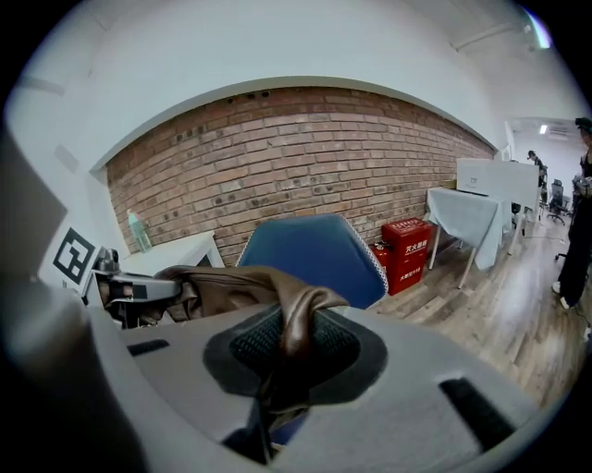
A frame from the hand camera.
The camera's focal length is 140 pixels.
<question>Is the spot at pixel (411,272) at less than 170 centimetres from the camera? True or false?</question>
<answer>true</answer>
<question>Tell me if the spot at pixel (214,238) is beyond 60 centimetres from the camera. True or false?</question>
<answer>true</answer>
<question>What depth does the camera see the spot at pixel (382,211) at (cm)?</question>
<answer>87.2 centimetres</answer>
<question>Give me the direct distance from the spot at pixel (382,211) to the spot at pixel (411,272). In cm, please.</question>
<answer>53.8 centimetres</answer>
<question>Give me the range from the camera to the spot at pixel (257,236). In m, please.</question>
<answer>0.425 metres</answer>
